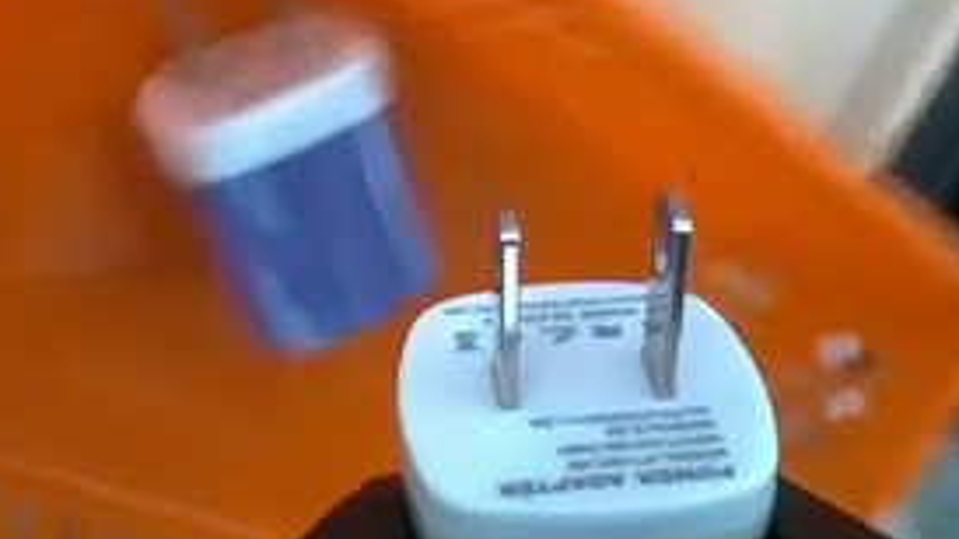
**Estimate how far the blue-and-white plug at (288, 187) lies from the green-and-white plug at (586, 530) in the physical scene.
[1] 3.3 cm
[2] 27.6 cm
[3] 13.6 cm
[4] 6.7 cm**
4

**How far into the scene is the green-and-white plug at (586, 530), counting from the camera?
[1] 17.4 cm
[2] 37.3 cm
[3] 8.1 cm
[4] 3.8 cm**
3

**The blue-and-white plug at (288, 187) — how long is it?
[1] 3.9 cm
[2] 2.8 cm
[3] 5.6 cm
[4] 2.0 cm**
1

